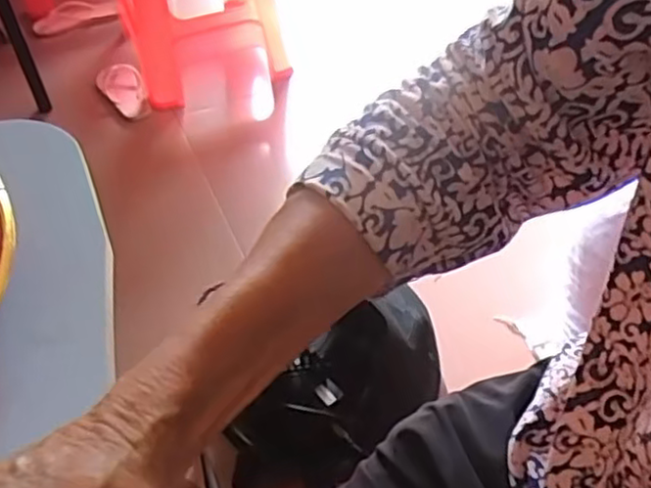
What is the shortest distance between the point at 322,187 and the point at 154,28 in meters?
1.39

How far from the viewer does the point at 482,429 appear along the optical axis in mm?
396

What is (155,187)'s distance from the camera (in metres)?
1.58

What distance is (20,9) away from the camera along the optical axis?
1984 mm

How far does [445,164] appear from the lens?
0.982 ft

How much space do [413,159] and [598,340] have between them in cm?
12.8

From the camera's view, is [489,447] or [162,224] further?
[162,224]

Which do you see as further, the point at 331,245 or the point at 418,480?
the point at 418,480

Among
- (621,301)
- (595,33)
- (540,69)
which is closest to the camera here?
(595,33)

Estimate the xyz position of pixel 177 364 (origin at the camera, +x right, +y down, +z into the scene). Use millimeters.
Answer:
(-49, 40, 231)

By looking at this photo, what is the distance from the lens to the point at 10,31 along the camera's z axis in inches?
77.31

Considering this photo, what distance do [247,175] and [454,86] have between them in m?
1.45

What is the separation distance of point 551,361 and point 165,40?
1348mm

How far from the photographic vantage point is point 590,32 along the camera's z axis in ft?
0.83

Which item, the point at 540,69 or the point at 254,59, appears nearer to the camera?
the point at 540,69

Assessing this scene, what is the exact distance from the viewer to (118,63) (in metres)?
1.81

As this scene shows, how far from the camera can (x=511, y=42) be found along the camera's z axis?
11.02 inches

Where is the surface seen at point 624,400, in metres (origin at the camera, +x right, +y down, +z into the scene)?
(0.136, 0.071, 0.314)

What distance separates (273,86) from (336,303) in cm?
157.8

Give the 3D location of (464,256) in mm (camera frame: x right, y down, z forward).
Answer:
(66, 6, 327)

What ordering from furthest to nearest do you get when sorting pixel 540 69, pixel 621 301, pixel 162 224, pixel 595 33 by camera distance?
pixel 162 224
pixel 621 301
pixel 540 69
pixel 595 33

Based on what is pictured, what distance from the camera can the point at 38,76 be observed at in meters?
1.91

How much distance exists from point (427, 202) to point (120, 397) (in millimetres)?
148
